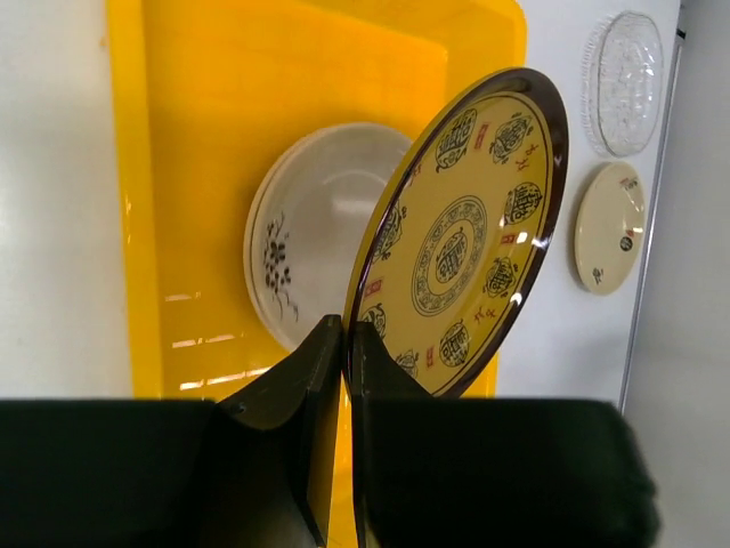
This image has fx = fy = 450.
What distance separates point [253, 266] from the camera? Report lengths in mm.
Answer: 239 mm
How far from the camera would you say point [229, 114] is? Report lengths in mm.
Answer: 246 mm
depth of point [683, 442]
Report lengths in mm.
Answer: 658 mm
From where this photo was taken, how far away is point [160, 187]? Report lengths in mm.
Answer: 230 mm
